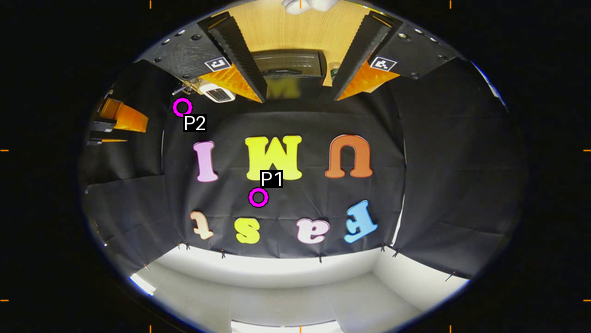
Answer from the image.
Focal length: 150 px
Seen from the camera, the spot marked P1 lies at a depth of 886 mm.
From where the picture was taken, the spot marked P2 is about 763 mm away.
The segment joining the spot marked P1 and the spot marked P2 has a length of 935 mm.
